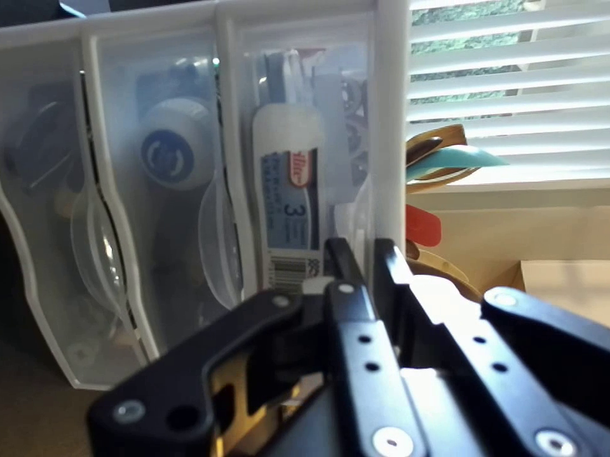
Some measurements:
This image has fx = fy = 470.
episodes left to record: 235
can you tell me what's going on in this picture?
a black robot gripper is in front of a set of see-through plastic drawers with bits and pieces inside, next to a window with white blinds.
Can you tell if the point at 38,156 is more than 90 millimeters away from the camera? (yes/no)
Yes
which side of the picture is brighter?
the right side
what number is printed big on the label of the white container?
the number 3
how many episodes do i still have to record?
235 episodes
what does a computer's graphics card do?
it handles the work of drawing images and video for the screen.
